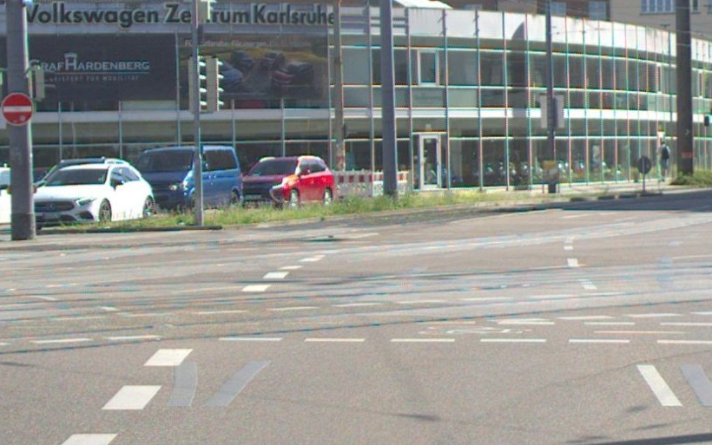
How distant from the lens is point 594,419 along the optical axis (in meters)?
17.5

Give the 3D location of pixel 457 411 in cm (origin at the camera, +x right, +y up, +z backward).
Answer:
(61, -114, -1796)

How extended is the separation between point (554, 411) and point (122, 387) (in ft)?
10.4

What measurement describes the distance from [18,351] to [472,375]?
13.1ft

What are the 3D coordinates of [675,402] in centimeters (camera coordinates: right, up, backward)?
(200, -112, -1862)

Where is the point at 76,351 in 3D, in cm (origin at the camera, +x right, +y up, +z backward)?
(-211, -97, -2255)

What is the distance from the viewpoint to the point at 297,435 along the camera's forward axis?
16802mm

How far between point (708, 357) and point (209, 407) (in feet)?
16.4

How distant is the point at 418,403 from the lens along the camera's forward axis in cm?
1843

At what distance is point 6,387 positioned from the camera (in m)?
19.6

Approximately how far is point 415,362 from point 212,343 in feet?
7.45

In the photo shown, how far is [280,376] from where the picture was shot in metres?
20.2

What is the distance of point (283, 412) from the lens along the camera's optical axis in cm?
1794

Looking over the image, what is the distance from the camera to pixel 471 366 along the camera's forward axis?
20.9 meters

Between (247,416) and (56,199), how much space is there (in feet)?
124

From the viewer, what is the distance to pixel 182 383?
64.2ft

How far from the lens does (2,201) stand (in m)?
65.5

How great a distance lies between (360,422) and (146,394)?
207 cm
